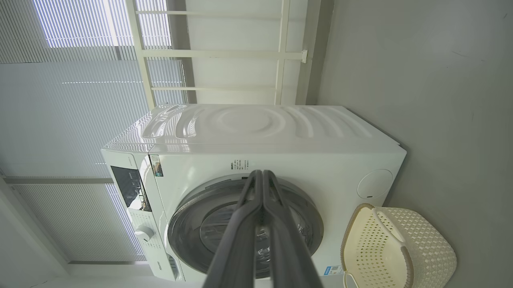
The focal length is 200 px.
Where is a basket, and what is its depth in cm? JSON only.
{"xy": [376, 258], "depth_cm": 58.7}
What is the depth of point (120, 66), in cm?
121.8
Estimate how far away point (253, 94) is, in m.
1.193
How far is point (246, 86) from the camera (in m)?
1.150
